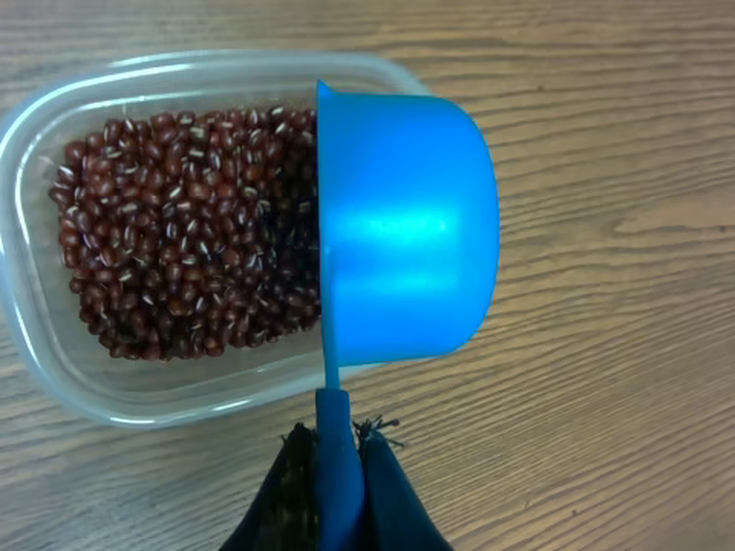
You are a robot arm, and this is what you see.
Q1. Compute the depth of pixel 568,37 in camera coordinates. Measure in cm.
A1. about 30.3cm

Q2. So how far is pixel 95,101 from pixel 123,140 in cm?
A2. about 2.0cm

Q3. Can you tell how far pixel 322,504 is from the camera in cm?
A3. about 6.4cm

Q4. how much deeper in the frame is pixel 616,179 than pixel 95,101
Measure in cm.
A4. about 17.9cm

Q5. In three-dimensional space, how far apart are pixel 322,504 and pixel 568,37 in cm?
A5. about 32.2cm

